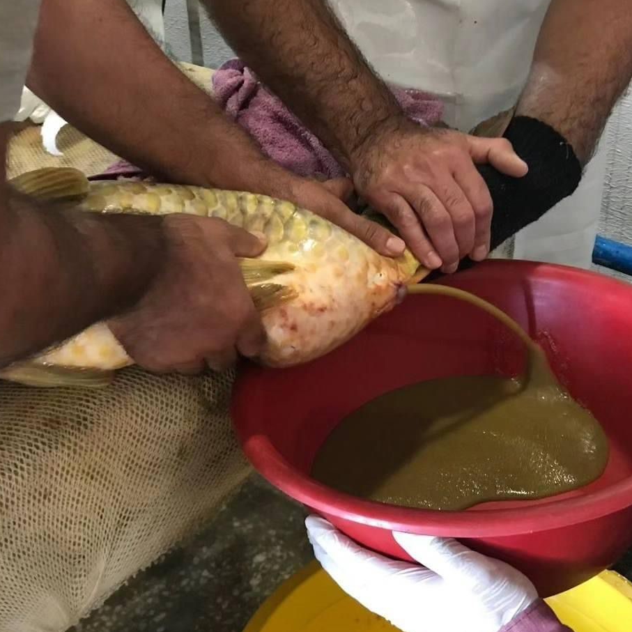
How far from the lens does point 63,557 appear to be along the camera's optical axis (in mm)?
645

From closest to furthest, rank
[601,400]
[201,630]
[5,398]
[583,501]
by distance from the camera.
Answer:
1. [583,501]
2. [5,398]
3. [601,400]
4. [201,630]

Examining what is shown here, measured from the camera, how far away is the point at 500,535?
0.53 m

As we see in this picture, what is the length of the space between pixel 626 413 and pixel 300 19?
1.60 ft

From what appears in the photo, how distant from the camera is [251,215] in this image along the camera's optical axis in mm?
680

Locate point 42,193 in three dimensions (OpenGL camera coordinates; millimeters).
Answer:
(-199, 89, -626)

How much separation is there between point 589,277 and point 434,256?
5.8 inches

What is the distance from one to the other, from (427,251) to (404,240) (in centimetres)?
2

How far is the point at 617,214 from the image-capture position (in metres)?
1.39

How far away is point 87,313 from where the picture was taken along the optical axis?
1.68 ft

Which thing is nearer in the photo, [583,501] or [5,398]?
[583,501]

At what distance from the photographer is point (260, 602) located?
4.06ft

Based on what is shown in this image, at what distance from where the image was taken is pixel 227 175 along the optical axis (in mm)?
757

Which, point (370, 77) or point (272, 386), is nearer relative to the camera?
point (272, 386)

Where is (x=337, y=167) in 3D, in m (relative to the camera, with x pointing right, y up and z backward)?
(0.02, 0.15, -0.88)

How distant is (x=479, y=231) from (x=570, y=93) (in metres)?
0.25

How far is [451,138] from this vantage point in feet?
2.53

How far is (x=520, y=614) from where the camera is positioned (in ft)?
2.00

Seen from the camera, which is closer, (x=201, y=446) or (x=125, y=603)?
(x=201, y=446)

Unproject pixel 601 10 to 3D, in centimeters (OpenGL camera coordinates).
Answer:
(32, 34, -94)

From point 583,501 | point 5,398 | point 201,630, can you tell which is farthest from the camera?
point 201,630

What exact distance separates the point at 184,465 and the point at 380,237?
25 cm

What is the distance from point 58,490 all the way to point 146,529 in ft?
0.35
